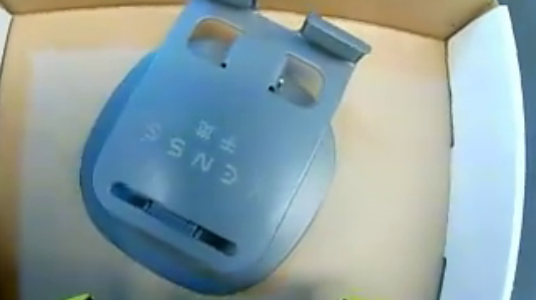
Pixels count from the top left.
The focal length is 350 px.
Estimate the grey metal phone stand at (208, 178)'s real width, not how big it looks in the image. No need to be exact. Tell me briefly. The grey metal phone stand at (208, 178): about 8 cm.
The grey metal phone stand at (208, 178) — depth? No need to be exact. Tell me briefly. I'd estimate 10 cm.
